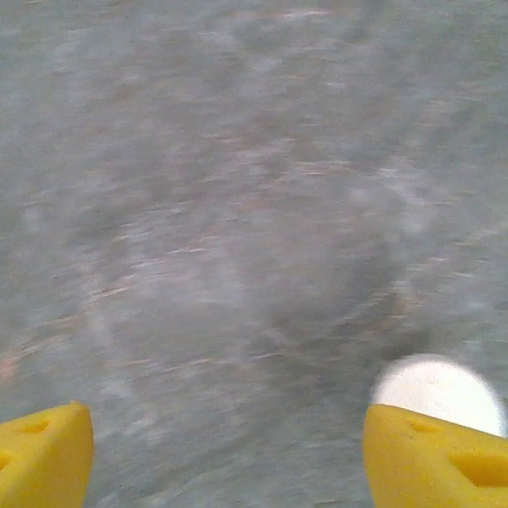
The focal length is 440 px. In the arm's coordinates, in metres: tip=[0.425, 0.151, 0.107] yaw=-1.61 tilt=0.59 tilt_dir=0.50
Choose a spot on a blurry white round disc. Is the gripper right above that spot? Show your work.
Blurry white round disc: pixel (438, 390)
Spot straight below the gripper: (298, 357)
Gap right in the picture ~ 0.051 m
Gap up in the picture ~ -0.007 m
Picture right, in the arm's axes = (cos(yaw), sin(yaw)) = (cos(-1.61), sin(-1.61)) = (-0.039, -0.999)
Picture up, in the arm's axes = (-sin(yaw), cos(yaw)) = (0.999, -0.039)
Move = gap right * picture right + gap up * picture up = 0.051 * (-0.039, -0.999) + (-0.007) * (0.999, -0.039) = (-0.009, -0.051) m
Target = tip + move = (0.425, 0.151) + (-0.009, -0.051) = (0.416, 0.100) m
Distance to move = sqrt((-0.009)**2 + (-0.051)**2) = 0.052 m
Lined up (within 0.02 m)? 0.052 >= 0.02, so no
